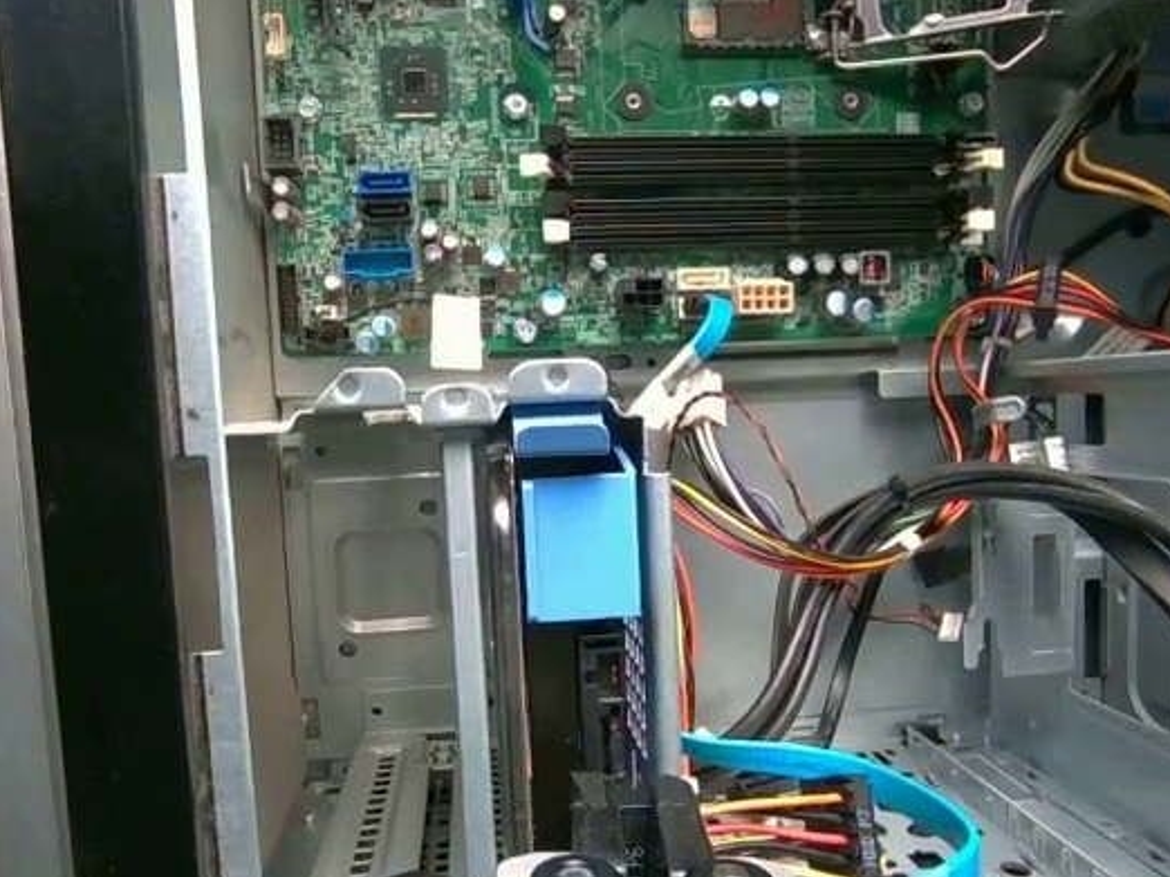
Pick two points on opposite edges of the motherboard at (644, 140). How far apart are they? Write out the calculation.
Real size ≈ 24.1 cm
Endpoints: (265, 140), (980, 140)
Apparent size = 980 - 265 = 715 px
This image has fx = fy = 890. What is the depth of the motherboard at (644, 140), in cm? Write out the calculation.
Distance = focal length · real size / apparent size = 890 · 24.1 / 715 = 30.0 cm
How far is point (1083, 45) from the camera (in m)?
0.299
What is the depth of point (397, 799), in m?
0.269
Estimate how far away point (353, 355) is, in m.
0.300
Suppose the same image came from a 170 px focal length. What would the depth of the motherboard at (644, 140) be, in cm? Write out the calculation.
Distance = focal length · real size / apparent size = 170 · 24.1 / 715 = 5.7 cm
